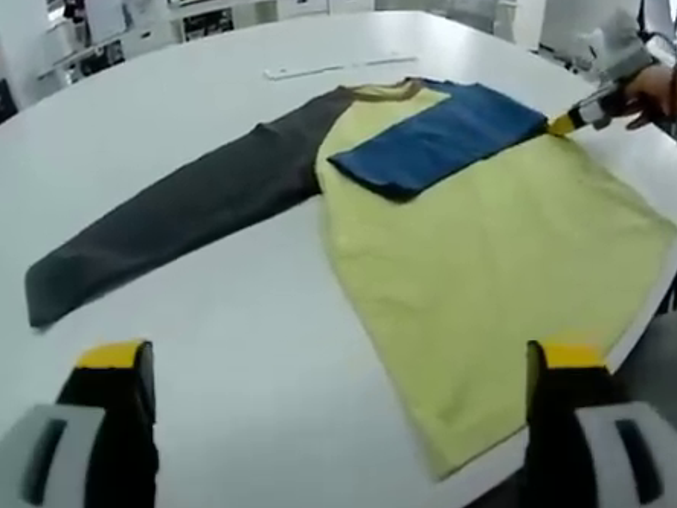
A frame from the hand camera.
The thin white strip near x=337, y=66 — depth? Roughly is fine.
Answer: About 20 inches.
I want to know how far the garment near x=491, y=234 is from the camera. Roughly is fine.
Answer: Close to 10 inches.
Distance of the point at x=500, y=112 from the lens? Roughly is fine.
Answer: Depth: 15 inches.
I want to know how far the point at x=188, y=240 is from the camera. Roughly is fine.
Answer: That's 10 inches.
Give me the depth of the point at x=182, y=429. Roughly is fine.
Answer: Roughly 6 inches from the viewpoint.
